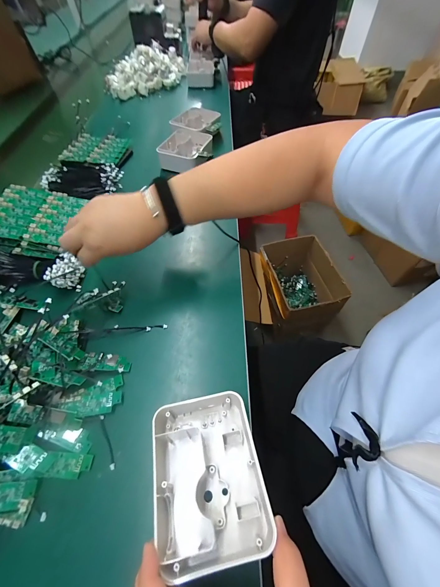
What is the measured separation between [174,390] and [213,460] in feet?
0.295

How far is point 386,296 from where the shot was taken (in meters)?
1.228

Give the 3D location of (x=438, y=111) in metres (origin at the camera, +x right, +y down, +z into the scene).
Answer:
(0.195, -0.162, 0.209)

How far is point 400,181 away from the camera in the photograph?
214 mm

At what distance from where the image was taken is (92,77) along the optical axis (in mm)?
1174

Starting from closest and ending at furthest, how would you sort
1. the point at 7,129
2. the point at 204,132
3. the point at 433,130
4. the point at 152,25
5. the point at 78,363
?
1. the point at 433,130
2. the point at 78,363
3. the point at 204,132
4. the point at 152,25
5. the point at 7,129

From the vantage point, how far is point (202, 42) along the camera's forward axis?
0.923m

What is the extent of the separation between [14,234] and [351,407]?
537 millimetres

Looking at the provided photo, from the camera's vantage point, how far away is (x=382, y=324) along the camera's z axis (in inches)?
10.76

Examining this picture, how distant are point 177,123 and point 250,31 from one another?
0.440 meters

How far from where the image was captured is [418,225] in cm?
22.1

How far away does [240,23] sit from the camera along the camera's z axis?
728 millimetres

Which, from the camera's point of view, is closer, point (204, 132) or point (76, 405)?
point (76, 405)

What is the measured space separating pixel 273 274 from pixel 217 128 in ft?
1.666

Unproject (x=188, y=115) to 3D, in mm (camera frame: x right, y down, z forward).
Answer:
(-89, -502, 664)

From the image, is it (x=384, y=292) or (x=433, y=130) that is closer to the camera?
(x=433, y=130)

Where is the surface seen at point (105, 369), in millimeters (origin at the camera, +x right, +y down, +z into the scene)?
(-151, 100, 309)

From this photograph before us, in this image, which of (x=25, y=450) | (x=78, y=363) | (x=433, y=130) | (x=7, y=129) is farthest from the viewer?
(x=7, y=129)

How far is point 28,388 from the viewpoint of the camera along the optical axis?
0.264 m

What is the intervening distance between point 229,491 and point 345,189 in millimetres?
334

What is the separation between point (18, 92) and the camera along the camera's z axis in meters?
0.937

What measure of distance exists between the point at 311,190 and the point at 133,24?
1173 mm

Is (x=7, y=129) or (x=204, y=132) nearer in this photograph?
(x=204, y=132)
